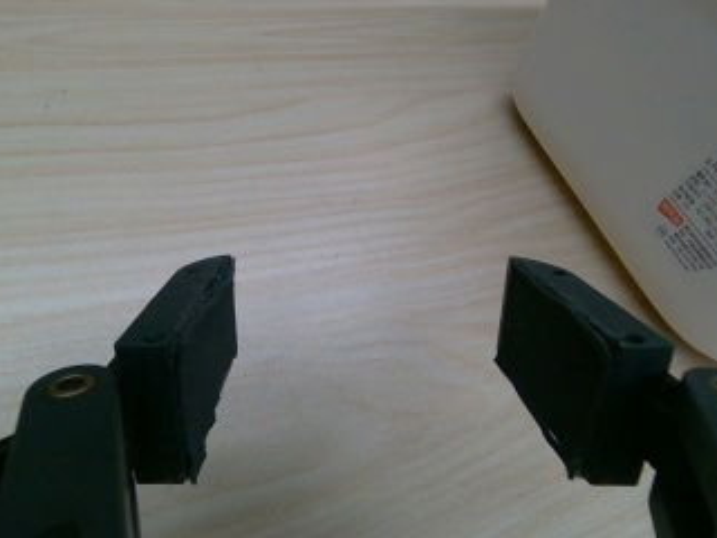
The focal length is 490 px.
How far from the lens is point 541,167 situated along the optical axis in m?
0.222

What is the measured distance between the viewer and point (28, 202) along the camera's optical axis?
0.501ft

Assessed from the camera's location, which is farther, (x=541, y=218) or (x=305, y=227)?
(x=541, y=218)

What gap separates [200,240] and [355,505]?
94 mm

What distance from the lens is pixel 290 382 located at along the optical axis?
142 millimetres

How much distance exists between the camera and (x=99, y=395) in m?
0.062

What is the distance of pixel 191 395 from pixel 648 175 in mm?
164

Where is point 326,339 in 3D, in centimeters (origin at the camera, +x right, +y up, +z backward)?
(-1.0, -2.2, -15.2)

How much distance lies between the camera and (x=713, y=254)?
154 millimetres

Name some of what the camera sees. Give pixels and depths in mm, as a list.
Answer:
- bin wall [662,144]: 163 mm

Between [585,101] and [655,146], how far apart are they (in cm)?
3.5

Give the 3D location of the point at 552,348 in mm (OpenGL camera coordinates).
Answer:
(33, -14, -85)

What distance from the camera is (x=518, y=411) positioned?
15.4 centimetres

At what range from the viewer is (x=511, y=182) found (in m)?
0.212

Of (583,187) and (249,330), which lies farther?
(583,187)

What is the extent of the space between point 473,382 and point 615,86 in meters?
0.116

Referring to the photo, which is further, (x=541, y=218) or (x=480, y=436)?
(x=541, y=218)

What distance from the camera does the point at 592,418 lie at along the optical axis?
74 millimetres
